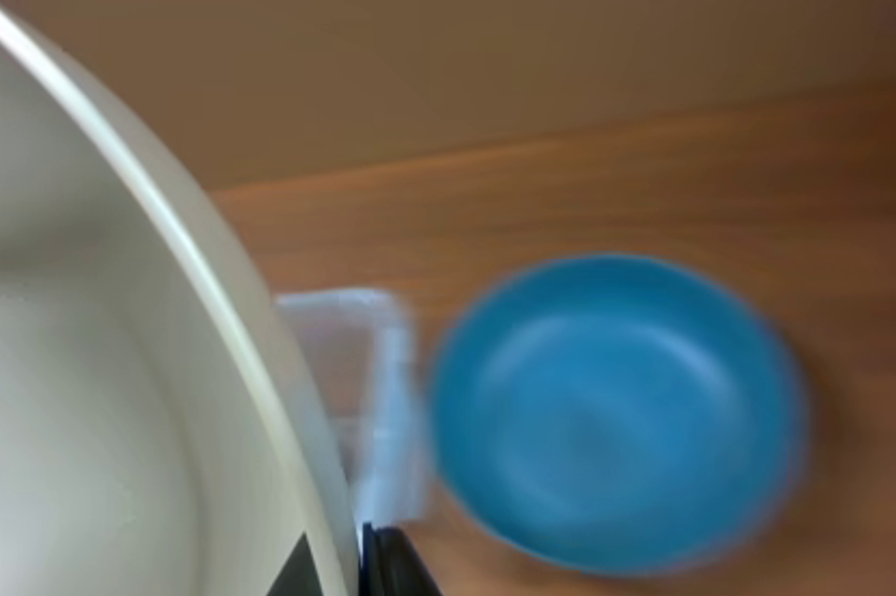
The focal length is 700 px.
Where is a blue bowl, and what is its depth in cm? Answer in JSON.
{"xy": [620, 400], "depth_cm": 44.0}
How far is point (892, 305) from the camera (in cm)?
42.2
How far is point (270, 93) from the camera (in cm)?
59.3
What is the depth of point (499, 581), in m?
0.403
